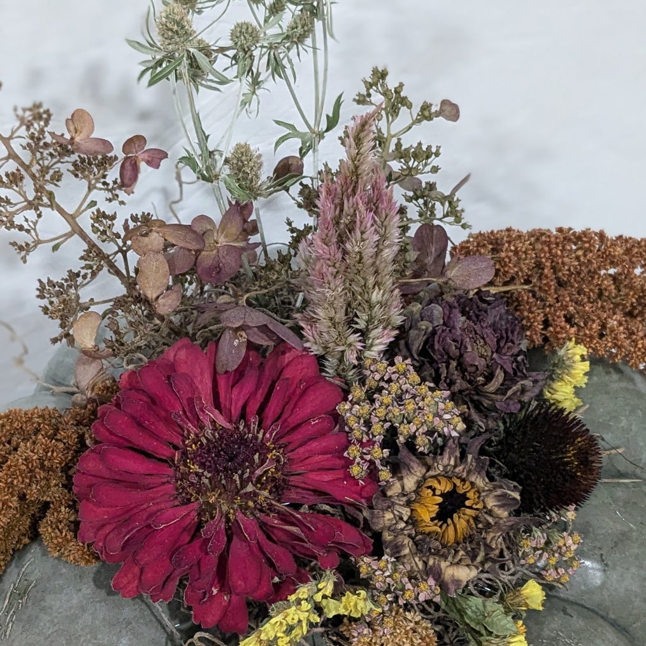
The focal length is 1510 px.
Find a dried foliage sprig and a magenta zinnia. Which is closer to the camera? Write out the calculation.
Dried foliage sprig: pixel (620, 323), depth ≈ 54.2 cm
Magenta zinnia: pixel (220, 480), depth ≈ 46.6 cm
Depths: 46.6 < 54.2
Closer: magenta zinnia
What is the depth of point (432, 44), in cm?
62.9
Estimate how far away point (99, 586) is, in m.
0.504
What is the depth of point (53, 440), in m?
0.516
